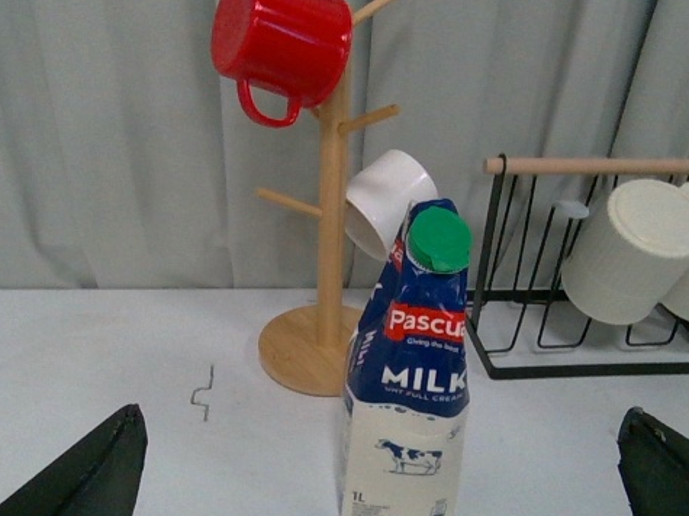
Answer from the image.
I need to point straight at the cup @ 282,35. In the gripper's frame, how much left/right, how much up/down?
1.2 inches left, 1.1 inches up
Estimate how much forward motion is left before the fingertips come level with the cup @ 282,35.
11.6 inches
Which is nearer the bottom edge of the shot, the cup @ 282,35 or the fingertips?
the fingertips
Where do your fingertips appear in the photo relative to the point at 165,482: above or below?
above
